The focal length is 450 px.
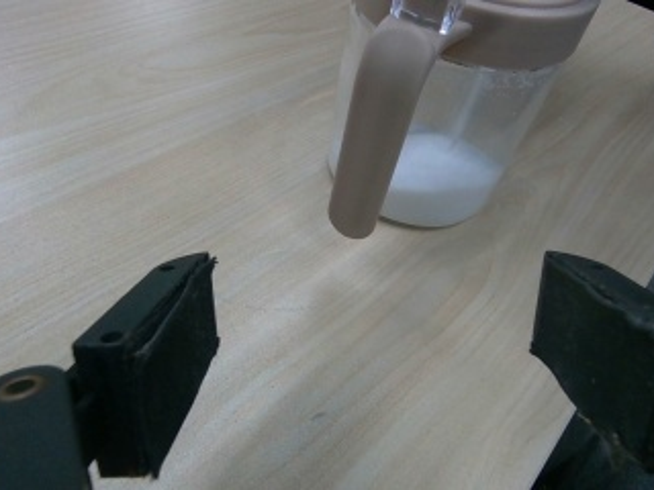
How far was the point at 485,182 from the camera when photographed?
17.9 cm

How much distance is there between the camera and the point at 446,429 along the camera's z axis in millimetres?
138

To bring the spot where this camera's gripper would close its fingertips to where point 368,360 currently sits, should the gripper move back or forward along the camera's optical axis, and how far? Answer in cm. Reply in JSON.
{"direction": "forward", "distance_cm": 3.8}

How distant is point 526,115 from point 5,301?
7.51 inches

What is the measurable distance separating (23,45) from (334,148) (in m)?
0.19

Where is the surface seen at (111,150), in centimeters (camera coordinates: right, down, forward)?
(-9.7, -4.3, 20.2)

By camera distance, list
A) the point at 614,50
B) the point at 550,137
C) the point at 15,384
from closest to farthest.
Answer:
1. the point at 15,384
2. the point at 550,137
3. the point at 614,50

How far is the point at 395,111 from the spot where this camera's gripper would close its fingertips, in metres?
0.04

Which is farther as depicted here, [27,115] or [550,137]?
[550,137]

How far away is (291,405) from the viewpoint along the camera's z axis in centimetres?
13.9

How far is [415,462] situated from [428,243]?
3.47 inches

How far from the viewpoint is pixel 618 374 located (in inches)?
2.65

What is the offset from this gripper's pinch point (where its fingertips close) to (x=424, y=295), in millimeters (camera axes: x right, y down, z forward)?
(24, 12, 58)

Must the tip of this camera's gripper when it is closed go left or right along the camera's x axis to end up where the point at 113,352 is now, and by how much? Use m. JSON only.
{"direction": "left", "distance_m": 0.044}

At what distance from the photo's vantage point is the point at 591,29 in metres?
0.36

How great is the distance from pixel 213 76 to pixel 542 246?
0.19m

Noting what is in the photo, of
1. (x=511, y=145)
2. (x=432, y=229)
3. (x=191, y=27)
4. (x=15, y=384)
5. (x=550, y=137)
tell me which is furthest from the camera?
(x=191, y=27)

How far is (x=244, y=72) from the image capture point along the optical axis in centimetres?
25.5

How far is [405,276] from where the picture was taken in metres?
0.18

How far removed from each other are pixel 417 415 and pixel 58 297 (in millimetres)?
127

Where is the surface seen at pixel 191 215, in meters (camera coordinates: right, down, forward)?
(-0.055, -0.012, 0.183)

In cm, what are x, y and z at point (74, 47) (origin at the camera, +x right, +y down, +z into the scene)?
(-14.1, -11.0, 25.1)

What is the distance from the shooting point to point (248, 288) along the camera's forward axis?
0.538 ft

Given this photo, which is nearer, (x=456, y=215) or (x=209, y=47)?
(x=456, y=215)

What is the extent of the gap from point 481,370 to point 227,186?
127 millimetres

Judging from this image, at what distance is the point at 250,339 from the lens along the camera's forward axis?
0.15 metres

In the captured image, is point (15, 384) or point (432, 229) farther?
point (432, 229)
